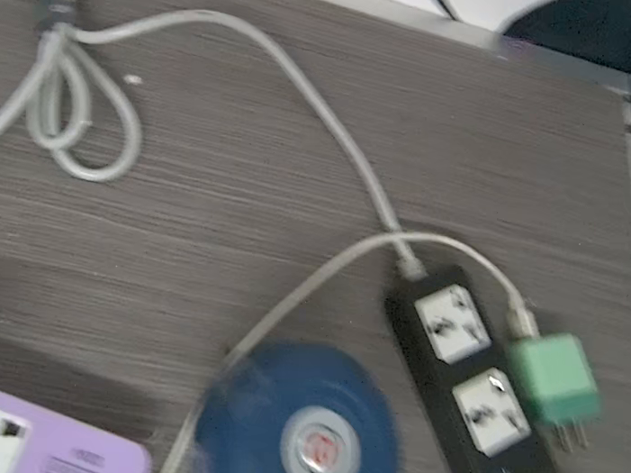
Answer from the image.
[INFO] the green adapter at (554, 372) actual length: 7 centimetres
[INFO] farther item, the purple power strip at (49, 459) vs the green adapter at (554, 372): the green adapter
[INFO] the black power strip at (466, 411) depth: 34 centimetres
